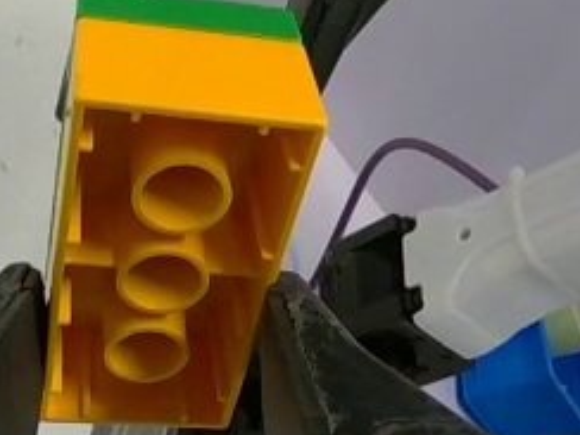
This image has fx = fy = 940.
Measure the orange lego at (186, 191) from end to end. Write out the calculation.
Physical size ≈ 6.7 cm
Endpoints: (160, 425), (209, 0)
Size in the image = √((209 − 160)² + (425 − 0)²) = 428 px
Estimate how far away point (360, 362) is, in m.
0.101
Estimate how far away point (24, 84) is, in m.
0.508
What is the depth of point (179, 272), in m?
0.137
